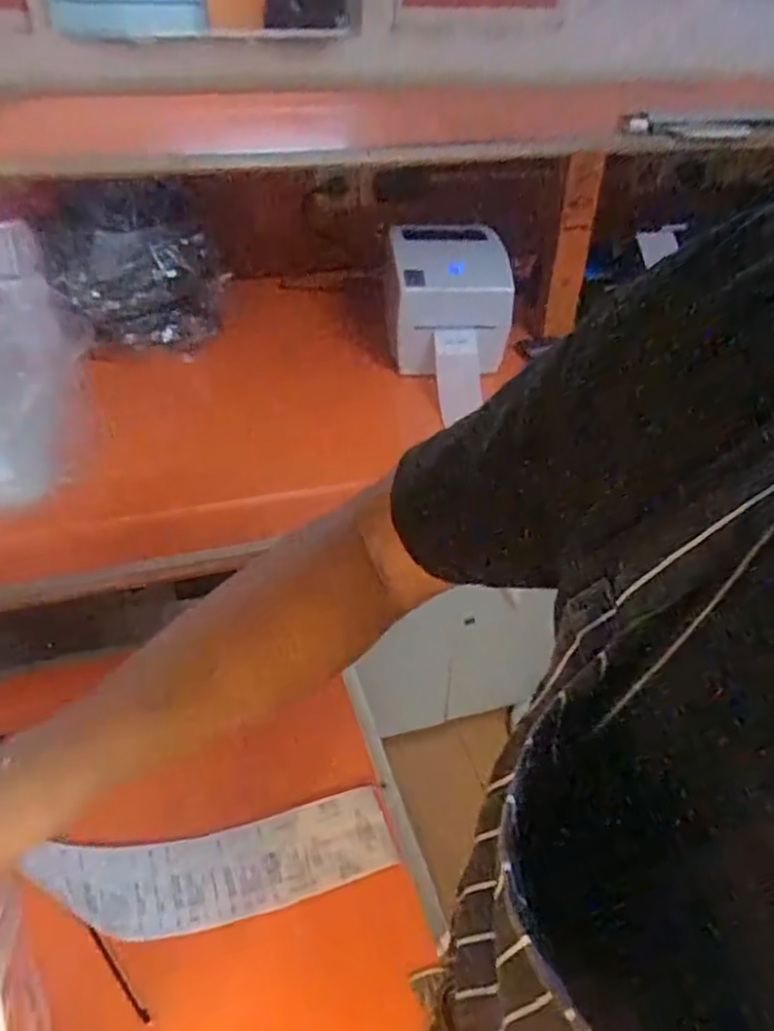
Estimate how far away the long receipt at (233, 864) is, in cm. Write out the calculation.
Edge pixels: (33, 883), (387, 823)
True span ≈ 29.8 cm
Span in pixels = √((387 − 33)² + (883 − 823)²) = 359 px
Focal length ≈ 750 px
Distance = focal length × true span ÷ span in pixels = 750 × 29.8 ÷ 359 = 62.3 cm
